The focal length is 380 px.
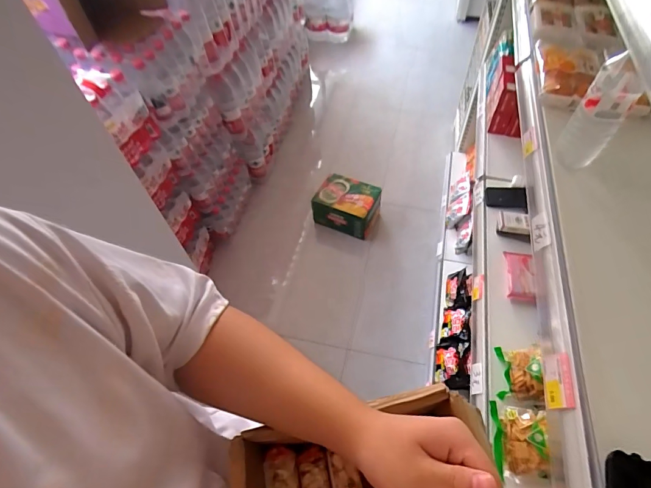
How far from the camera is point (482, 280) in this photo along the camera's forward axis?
38.37 inches

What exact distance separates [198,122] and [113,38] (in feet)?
1.184

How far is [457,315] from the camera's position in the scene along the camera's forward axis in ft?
4.473

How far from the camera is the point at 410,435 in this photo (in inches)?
11.70

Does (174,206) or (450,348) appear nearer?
(450,348)

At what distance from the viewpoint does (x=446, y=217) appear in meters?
1.662

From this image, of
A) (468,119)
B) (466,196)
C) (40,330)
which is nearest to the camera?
(40,330)

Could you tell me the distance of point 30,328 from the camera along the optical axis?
24.1 cm

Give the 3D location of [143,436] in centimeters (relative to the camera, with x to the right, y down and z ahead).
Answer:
(-13.5, 14.4, 29.8)

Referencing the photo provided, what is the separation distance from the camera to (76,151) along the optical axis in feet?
3.261

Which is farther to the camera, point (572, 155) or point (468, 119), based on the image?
point (468, 119)

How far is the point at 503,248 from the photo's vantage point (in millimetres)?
1002

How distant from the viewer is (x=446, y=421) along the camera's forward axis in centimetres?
30.1

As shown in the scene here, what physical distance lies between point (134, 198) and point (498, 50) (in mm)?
1344

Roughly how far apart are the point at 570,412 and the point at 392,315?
1.156m

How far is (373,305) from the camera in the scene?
1.670m

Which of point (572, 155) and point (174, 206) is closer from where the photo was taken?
point (572, 155)

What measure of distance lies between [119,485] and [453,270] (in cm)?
140.8

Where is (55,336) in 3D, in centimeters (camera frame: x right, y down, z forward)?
(-16.7, 5.7, 25.2)

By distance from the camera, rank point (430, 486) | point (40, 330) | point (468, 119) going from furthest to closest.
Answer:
point (468, 119) → point (430, 486) → point (40, 330)

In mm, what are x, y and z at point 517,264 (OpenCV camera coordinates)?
(506, 54, 954)

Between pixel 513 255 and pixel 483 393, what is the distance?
37.3 cm

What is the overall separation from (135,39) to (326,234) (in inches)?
42.11
